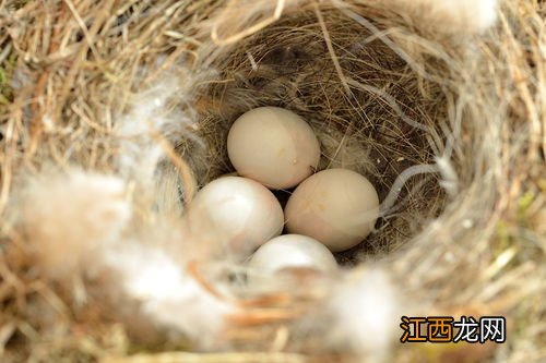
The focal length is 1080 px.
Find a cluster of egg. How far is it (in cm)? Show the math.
Pixel: (308, 205)
Edge pixels: (227, 148), (352, 246)
Apparent size = sqrt((352 - 227)^2 + (246 - 148)^2) = 159 px
Actual size ≈ 2.9 cm
Distance from the camera = focal length * actual size / apparent size = 1080 * 2.9 / 159 = 19.7 cm
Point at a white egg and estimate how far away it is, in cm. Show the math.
Pixel: (237, 214)
Edge pixels: (192, 201), (282, 227)
Apparent size = sqrt((282 - 192)^2 + (227 - 201)^2) = 94 px
Actual size ≈ 1.7 cm
Distance from the camera = focal length * actual size / apparent size = 1080 * 1.7 / 94 = 19.5 cm
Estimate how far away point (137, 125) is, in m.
0.184
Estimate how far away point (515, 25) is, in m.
0.185
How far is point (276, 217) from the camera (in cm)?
20.0
